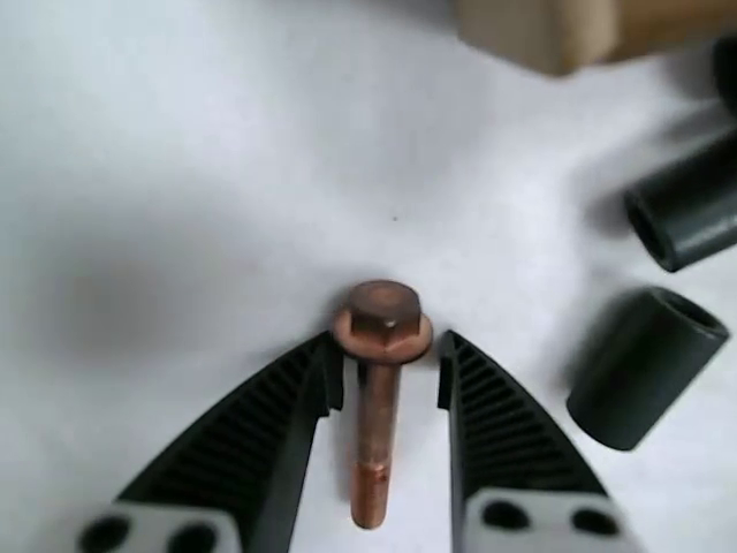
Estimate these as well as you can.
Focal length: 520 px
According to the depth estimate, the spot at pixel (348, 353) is four inches from the camera.
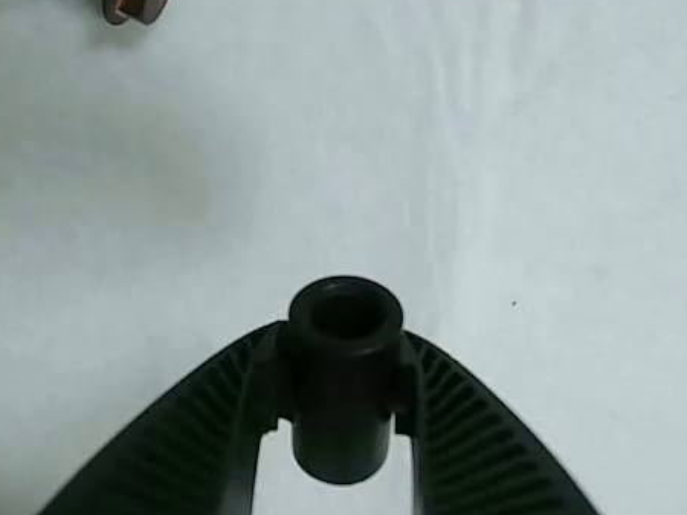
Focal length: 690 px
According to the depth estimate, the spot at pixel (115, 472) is four inches from the camera.
